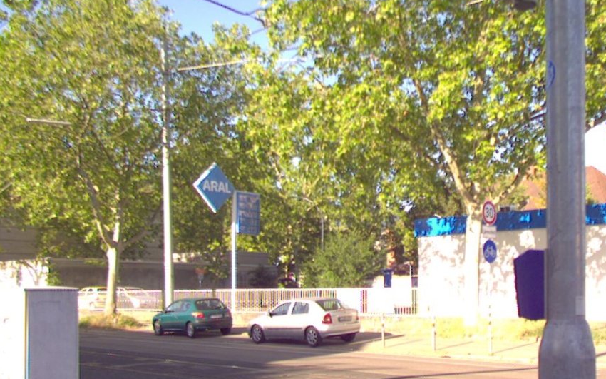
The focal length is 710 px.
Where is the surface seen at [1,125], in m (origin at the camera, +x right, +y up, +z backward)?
(-12.58, 2.46, -32.00)

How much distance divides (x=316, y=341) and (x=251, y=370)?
8.18 m

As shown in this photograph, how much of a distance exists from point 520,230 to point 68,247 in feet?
190

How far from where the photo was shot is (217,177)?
3170cm

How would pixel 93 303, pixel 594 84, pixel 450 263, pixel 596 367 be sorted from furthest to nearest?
pixel 93 303
pixel 450 263
pixel 596 367
pixel 594 84

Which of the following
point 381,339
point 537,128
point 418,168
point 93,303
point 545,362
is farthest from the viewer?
point 93,303

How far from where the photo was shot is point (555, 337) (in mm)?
18462

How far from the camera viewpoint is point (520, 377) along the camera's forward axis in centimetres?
1158

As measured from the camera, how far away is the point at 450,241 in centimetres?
2755

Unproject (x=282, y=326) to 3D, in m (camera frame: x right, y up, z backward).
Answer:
(-0.61, -4.15, -22.01)

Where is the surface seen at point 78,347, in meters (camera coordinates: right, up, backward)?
(-1.54, -1.07, -5.02)

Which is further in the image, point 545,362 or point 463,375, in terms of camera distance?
point 545,362

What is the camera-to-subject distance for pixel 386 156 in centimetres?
2280

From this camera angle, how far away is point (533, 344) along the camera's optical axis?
18590 mm

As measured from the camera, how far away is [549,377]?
38.8 ft

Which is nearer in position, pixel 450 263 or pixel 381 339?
pixel 381 339

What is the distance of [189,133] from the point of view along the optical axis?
3442cm

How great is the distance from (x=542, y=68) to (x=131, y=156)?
38.0 metres

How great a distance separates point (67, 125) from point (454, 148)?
1528 centimetres

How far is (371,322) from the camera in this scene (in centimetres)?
2488

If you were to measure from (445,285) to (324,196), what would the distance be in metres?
28.7

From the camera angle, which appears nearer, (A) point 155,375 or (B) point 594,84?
(B) point 594,84

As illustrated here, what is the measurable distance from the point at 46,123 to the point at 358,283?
14.1 meters
